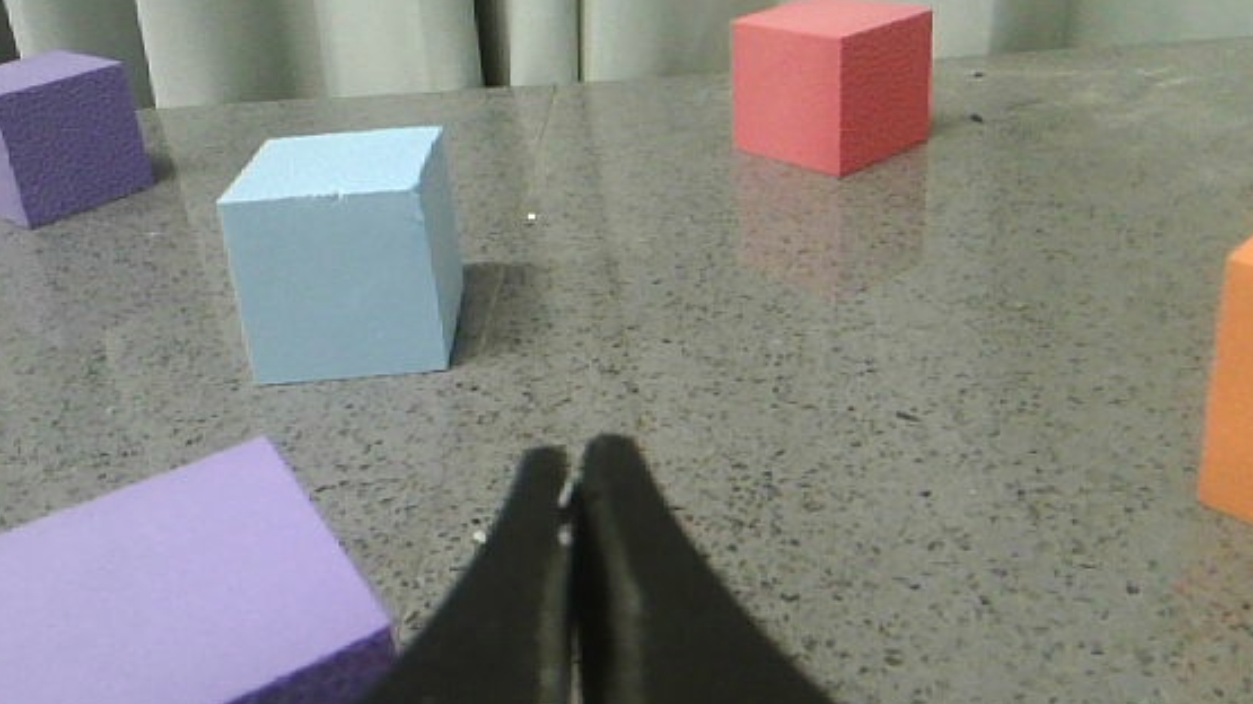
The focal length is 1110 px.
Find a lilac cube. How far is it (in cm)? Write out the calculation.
Pixel: (46, 134)
Edge pixels: (22, 58), (73, 213)
Apparent span = sqrt((73 - 22)**2 + (213 - 58)**2) = 163 px
True span ~ 7.7 cm
Depth = focal length * true span / apparent span = 1110 * 7.7 / 163 = 52.4 cm
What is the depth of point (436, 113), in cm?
60.1
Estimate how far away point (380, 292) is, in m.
0.333
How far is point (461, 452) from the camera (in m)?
0.301
